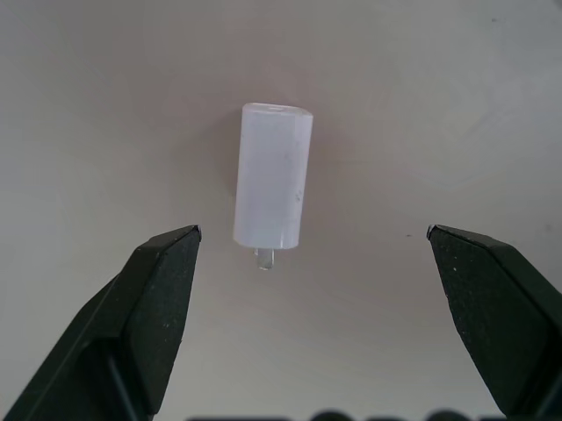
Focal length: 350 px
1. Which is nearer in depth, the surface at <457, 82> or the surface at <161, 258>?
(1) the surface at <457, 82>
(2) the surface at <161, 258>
2
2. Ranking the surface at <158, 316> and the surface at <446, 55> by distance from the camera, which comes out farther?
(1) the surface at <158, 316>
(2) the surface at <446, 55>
2
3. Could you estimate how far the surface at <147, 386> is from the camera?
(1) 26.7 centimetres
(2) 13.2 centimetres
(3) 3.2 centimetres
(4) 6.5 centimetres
4
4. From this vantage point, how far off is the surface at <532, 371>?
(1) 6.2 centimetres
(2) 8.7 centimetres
1
